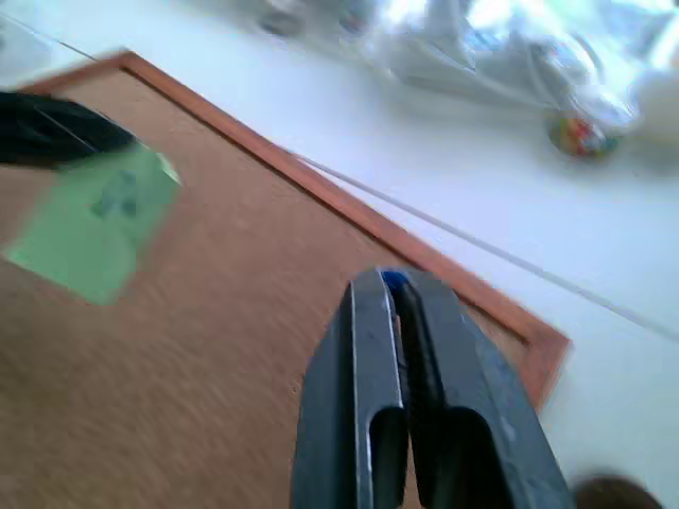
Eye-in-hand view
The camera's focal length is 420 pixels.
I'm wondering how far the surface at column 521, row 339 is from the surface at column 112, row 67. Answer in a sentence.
That's roughly 349 millimeters.
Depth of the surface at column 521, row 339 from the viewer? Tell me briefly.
208 millimeters, roughly.
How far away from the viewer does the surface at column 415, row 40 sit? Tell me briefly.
321 millimeters, roughly.
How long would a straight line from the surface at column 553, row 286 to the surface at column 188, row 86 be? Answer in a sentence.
My estimate is 289 millimeters.
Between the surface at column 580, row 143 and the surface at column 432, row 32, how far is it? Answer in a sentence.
I get 142 millimeters.
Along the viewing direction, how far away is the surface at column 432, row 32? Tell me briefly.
Roughly 315 millimeters from the viewpoint.
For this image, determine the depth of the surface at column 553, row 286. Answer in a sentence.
It's 235 millimeters away.
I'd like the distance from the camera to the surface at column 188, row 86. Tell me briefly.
Estimated at 316 millimeters.
